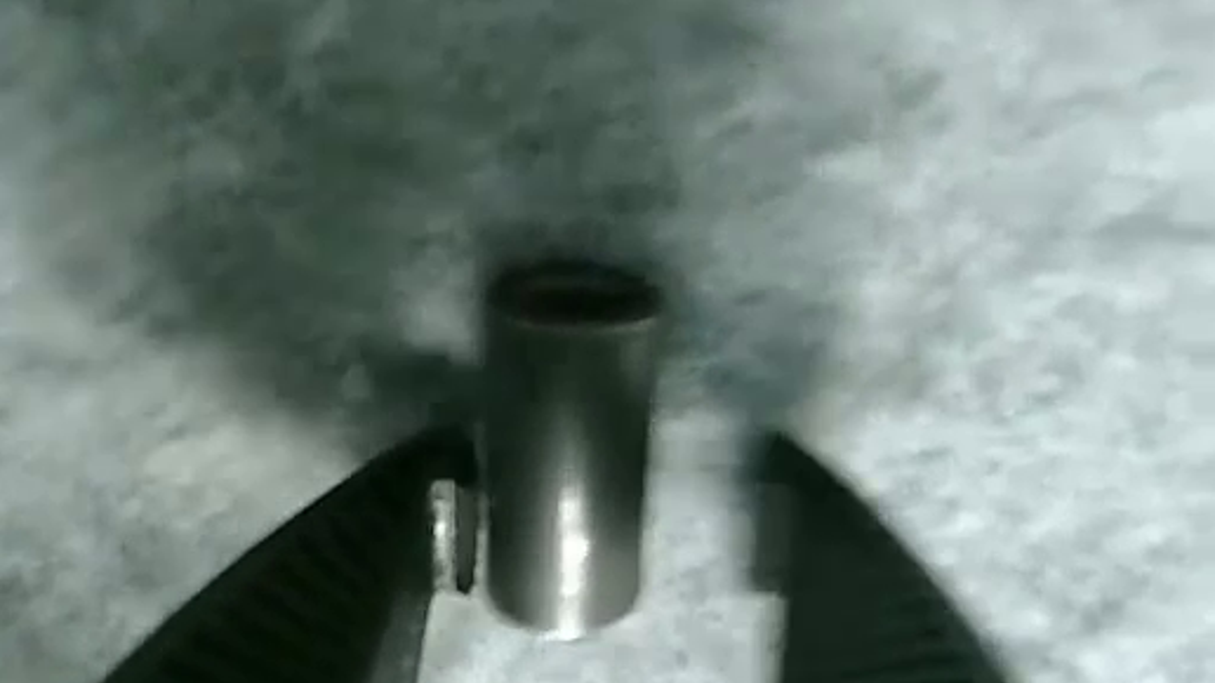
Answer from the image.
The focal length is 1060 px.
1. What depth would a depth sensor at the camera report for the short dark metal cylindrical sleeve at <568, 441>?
10.3 cm
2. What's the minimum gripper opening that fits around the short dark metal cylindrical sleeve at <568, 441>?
1.8 cm
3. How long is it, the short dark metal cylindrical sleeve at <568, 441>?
3.9 cm
